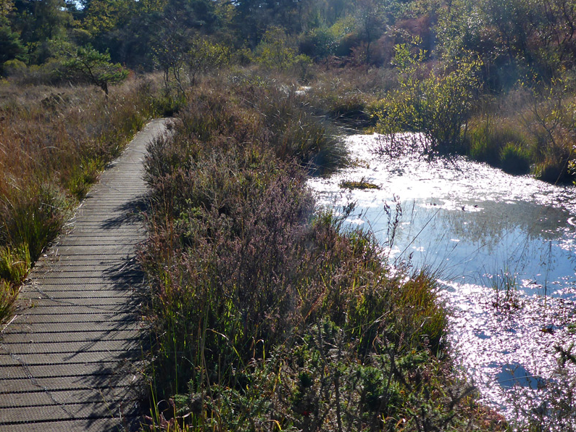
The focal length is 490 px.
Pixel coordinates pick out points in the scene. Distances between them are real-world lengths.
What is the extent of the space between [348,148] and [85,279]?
29.4 feet

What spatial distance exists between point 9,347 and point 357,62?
91.0 feet

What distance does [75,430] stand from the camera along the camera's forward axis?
2499 millimetres

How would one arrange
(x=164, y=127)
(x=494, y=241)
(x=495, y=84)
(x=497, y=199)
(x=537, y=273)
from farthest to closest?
(x=495, y=84), (x=164, y=127), (x=497, y=199), (x=494, y=241), (x=537, y=273)

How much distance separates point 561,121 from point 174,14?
13.6 meters

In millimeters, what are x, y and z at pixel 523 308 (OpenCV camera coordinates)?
(2312, 906, 4761)

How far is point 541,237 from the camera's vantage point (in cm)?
663

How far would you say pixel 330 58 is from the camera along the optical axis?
99.7 feet

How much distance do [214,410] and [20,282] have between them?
8.16ft

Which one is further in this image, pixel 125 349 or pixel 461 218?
pixel 461 218

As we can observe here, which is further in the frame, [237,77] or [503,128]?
[237,77]

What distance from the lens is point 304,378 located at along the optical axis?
161 centimetres

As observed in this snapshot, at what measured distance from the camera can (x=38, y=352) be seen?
316cm

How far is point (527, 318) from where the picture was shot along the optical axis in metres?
4.57

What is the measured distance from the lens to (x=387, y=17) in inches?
1298

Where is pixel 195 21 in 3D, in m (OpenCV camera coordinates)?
(-6.87, -14.58, 37.13)

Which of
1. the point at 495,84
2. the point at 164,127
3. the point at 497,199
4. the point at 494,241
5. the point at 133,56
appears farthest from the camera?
the point at 133,56

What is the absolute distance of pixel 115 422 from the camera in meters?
2.55

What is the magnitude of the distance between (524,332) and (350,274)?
5.86 feet

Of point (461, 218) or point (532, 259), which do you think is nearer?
point (532, 259)

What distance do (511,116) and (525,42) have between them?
4.92 meters

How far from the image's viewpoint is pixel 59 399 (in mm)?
2727

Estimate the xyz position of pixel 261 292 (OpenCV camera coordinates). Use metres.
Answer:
(-0.17, 0.48, 3.10)
